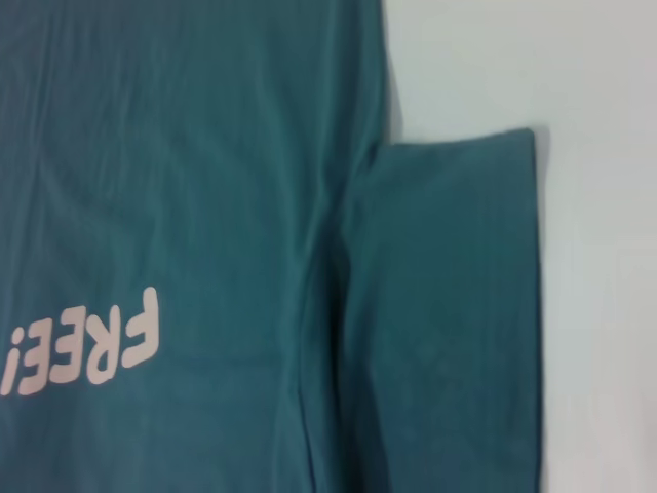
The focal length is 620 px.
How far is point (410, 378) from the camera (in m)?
0.283
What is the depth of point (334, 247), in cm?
32.2
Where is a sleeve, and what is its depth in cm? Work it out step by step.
Location: (436, 257)
Opposite edges: (344, 314), (539, 311)
Size in pixels = √((539 − 344)² + (314 − 311)²) = 195 px
Physical size ≈ 9.3 cm
Distance from the camera = focal length × physical size ÷ size in pixels = 620 × 9.3 ÷ 195 = 29.6 cm
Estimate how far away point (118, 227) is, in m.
0.448
